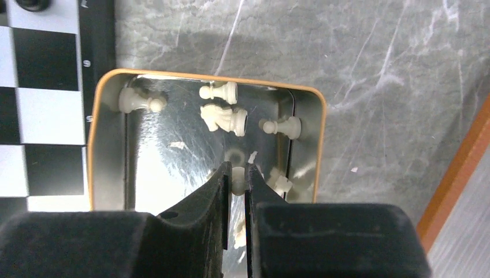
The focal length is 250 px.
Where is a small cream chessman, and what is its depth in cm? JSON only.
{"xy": [225, 92], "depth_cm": 16.0}
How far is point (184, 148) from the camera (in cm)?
17.5
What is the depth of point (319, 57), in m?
0.182
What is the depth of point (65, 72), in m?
0.142
